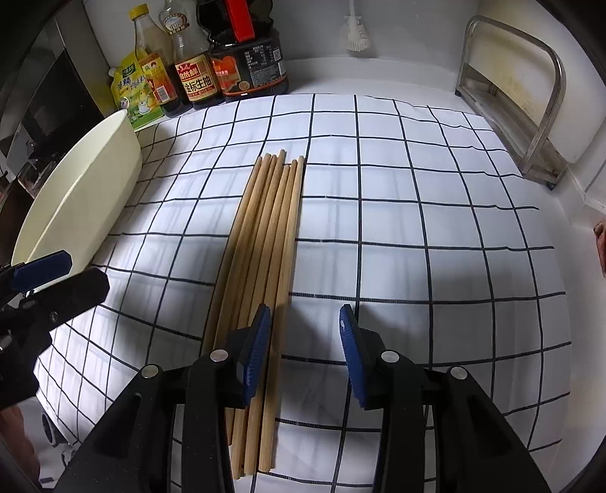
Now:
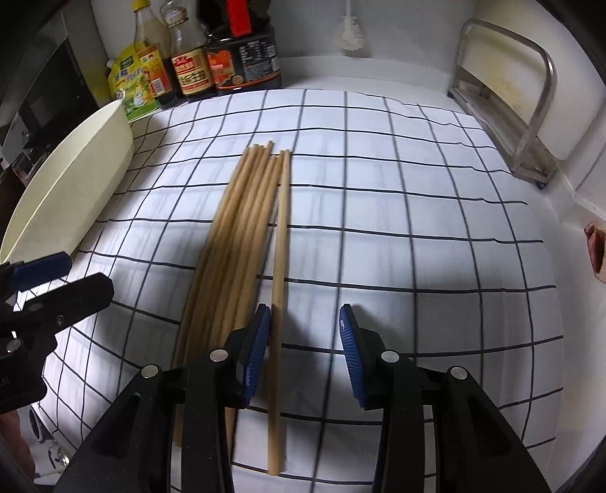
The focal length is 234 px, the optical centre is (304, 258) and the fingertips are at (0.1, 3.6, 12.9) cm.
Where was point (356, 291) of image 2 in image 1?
[374, 305]
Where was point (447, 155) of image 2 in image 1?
[459, 160]
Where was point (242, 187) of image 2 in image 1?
[257, 199]
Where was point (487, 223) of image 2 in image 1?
[499, 231]
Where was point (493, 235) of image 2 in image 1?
[505, 243]
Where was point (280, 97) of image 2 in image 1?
[289, 102]
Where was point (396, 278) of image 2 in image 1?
[412, 290]
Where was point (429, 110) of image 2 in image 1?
[439, 112]
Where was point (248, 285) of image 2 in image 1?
[269, 300]
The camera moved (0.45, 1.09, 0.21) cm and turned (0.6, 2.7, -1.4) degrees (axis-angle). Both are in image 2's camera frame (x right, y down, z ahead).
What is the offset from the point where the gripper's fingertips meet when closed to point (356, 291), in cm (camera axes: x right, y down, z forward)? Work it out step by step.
In image 1: (374, 305)
Lens distortion: too large to triangulate
Estimated depth: about 13.1 cm
Right of the camera = (x - centre x) * depth / focal length = (356 - 304) * 13.1 / 234 = 2.9 cm
Down from the camera = (y - centre y) * depth / focal length = (291 - 258) * 13.1 / 234 = 1.8 cm
From the fingertips = (right, down, depth) - fingertips = (2.9, 1.8, 13.1) - (0.1, 3.6, 12.9) = (2.8, -1.8, 0.2) cm
Between the fingers? maybe
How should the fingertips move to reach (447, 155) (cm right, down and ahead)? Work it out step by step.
In image 1: (459, 160)
Lens distortion: too large to triangulate
Estimated depth: about 17.3 cm
Right of the camera: about 13.4 cm
Down from the camera: about -9.7 cm
From the fingertips = (right, down, depth) - fingertips = (13.4, -9.7, 17.3) - (0.1, 3.6, 12.9) = (13.3, -13.3, 4.4) cm
Between the fingers? no
